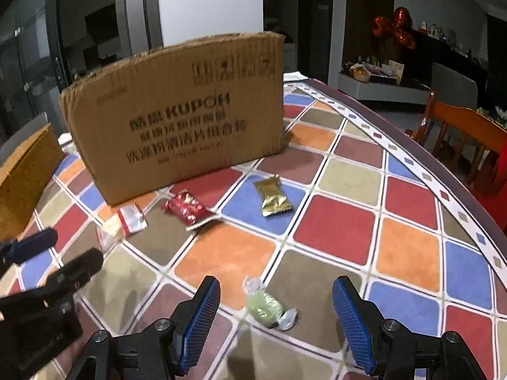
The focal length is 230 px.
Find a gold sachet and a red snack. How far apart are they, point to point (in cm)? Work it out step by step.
Gold sachet: pixel (276, 202), depth ≈ 21.4 cm
Red snack: pixel (193, 214), depth ≈ 19.3 cm
Difference in the image plane ≈ 7.3 cm
Depth difference = 21.4 − 19.3 = 2.1 cm
Total distance = √(difference in the image plane² + depth difference²) = √(7.3² + 2.1²) = 7.6 cm
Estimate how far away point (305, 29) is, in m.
2.388
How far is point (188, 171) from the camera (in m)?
0.243
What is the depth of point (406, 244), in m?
0.189
